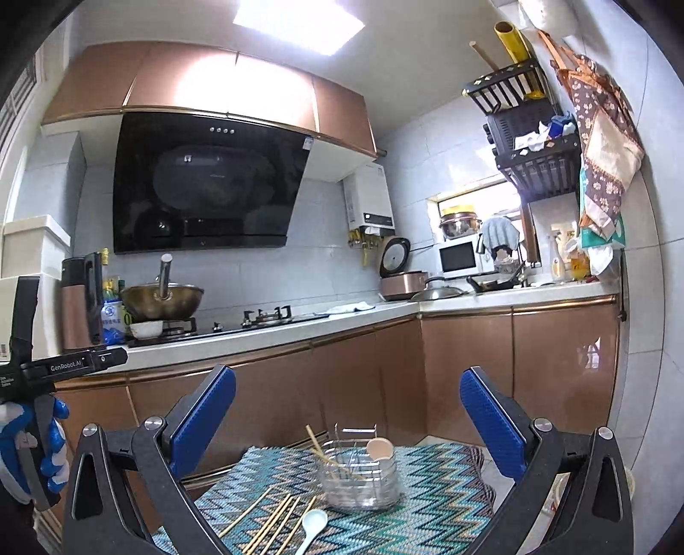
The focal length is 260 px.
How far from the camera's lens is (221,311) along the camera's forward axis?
1164 millimetres

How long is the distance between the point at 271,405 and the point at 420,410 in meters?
0.784

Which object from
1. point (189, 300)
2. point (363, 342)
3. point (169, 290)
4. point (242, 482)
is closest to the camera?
point (242, 482)

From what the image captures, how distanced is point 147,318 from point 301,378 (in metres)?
0.542

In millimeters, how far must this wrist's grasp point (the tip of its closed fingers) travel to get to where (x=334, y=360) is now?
765

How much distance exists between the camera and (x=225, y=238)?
3.712 feet

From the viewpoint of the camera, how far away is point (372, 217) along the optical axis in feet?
5.571

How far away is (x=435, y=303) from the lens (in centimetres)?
113.3

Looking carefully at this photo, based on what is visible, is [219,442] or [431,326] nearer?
[219,442]

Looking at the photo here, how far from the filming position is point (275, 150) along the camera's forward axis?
3.332 feet

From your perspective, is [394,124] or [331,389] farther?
[394,124]

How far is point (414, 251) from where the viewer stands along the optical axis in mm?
1843

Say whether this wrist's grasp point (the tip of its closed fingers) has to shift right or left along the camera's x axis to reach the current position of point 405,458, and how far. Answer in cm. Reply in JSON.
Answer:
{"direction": "right", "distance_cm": 13.4}

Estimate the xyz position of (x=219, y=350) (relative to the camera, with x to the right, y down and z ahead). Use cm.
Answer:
(-33.5, 15.7, 61.9)

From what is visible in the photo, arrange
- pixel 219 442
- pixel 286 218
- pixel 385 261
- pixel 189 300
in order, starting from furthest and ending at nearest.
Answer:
1. pixel 385 261
2. pixel 286 218
3. pixel 189 300
4. pixel 219 442

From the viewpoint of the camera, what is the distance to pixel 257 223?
1.187 meters

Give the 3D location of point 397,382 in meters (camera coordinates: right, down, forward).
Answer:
(0.211, 0.394, 1.066)

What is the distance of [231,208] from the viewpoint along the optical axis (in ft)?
3.363

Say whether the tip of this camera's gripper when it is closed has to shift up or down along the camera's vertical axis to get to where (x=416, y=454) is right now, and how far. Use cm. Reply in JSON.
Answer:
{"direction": "down", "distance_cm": 36.1}

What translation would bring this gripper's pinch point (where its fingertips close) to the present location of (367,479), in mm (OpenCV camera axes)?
(32, 290, 241)

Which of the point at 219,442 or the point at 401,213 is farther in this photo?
the point at 401,213

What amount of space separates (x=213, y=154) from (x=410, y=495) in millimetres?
1232

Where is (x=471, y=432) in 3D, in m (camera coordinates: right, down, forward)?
(0.574, 0.659, 1.000)

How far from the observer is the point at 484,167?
1.383 meters

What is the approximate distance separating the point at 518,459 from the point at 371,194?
5.915 feet

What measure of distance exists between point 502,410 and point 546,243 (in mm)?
1517

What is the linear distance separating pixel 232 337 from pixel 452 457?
0.627m
